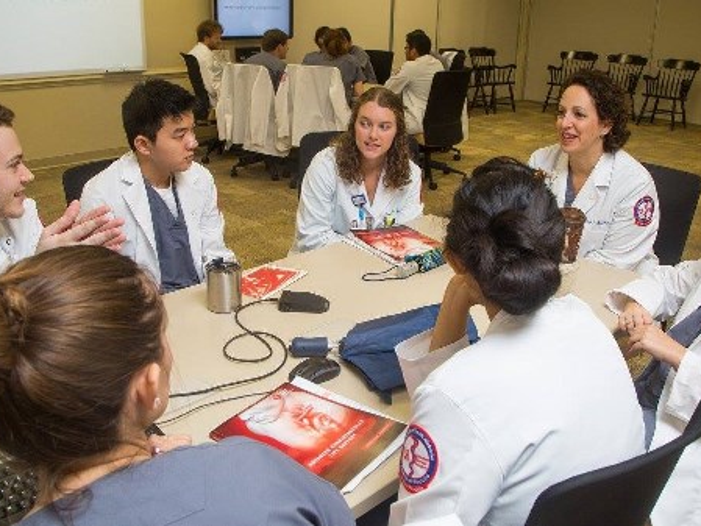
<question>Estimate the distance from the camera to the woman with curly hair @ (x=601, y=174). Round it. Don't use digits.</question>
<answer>Two hundred seventy-five centimetres</answer>
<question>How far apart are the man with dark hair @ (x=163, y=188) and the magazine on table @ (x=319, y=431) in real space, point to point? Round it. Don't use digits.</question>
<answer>One hundred eleven centimetres</answer>
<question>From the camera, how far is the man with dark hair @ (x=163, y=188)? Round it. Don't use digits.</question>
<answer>Two hundred fifty-seven centimetres</answer>
